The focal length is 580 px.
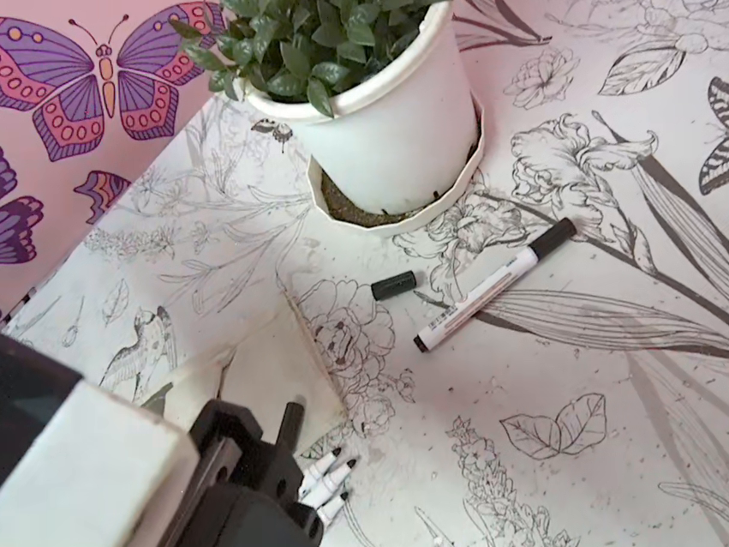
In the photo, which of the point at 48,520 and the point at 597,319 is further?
the point at 597,319

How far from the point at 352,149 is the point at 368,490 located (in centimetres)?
22.2

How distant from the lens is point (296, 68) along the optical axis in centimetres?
36.4

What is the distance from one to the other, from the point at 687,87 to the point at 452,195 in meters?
0.191

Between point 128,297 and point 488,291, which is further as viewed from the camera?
point 128,297

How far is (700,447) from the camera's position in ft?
1.052

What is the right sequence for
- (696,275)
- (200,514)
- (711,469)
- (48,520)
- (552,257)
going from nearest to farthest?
1. (48,520)
2. (200,514)
3. (711,469)
4. (696,275)
5. (552,257)

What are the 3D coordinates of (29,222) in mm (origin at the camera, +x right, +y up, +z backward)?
(-398, 57, -706)

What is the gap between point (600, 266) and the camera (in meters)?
0.394

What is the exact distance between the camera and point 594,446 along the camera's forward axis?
34.4 cm

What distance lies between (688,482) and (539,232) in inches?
7.21

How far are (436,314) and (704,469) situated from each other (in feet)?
0.634

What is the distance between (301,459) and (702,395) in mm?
267

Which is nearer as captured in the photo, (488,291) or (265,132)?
(488,291)

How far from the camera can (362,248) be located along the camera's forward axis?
49.2 cm

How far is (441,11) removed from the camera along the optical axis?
36.9cm

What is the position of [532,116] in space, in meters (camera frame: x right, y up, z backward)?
(0.141, 0.123, -0.479)

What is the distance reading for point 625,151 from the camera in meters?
0.427

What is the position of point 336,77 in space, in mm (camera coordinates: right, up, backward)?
(-17, 117, -370)

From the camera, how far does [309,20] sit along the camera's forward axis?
0.366 meters

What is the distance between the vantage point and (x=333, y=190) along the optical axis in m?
0.531

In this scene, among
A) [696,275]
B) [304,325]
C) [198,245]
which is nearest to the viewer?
[696,275]

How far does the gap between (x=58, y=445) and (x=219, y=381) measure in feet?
1.304
